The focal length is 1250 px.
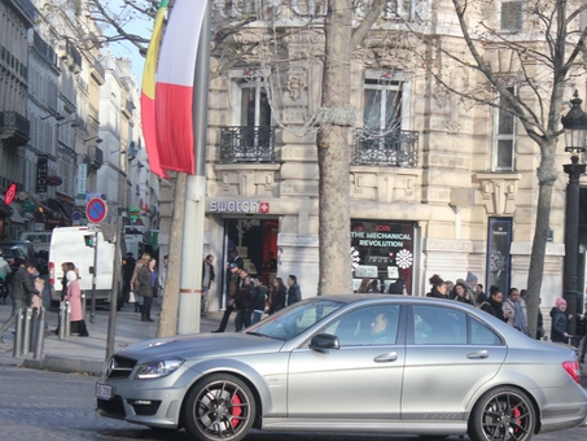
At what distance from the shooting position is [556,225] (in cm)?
3049

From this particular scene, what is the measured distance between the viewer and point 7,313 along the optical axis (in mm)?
35300

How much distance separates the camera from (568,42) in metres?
28.9

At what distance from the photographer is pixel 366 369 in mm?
11091

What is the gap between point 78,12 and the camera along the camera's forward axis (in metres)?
24.5

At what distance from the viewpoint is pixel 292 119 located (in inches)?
1204

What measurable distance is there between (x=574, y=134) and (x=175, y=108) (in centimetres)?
890

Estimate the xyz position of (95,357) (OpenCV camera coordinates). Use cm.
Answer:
(-357, 246, 2269)

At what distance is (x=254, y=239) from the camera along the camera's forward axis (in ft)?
105

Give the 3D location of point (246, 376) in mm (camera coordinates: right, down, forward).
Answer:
(-397, 1331, 10700)

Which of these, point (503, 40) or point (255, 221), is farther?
point (255, 221)

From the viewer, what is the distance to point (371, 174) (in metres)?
30.5

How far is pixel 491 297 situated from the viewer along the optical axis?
24.1 metres

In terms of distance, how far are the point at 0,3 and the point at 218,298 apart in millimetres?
45863

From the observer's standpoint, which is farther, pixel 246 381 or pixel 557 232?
pixel 557 232

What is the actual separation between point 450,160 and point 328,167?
11639mm

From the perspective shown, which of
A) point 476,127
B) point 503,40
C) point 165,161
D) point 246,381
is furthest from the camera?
point 476,127

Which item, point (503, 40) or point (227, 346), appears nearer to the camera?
point (227, 346)

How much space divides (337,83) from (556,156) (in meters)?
12.4

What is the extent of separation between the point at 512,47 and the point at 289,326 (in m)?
16.1

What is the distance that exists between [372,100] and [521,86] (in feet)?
15.0

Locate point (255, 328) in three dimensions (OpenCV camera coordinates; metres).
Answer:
(-0.35, 1.01, 11.76)

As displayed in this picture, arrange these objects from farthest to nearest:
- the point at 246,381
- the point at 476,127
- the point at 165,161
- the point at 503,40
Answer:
1. the point at 476,127
2. the point at 503,40
3. the point at 165,161
4. the point at 246,381
